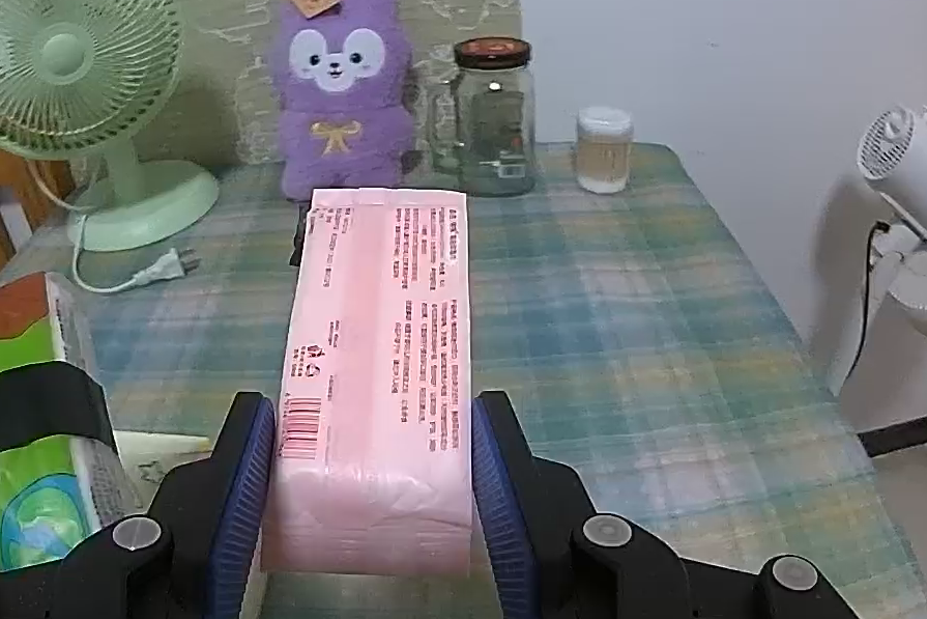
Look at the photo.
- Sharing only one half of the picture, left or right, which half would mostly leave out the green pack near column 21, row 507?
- Right.
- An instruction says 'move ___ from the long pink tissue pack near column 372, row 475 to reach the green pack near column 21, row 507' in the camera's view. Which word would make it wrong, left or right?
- Right.
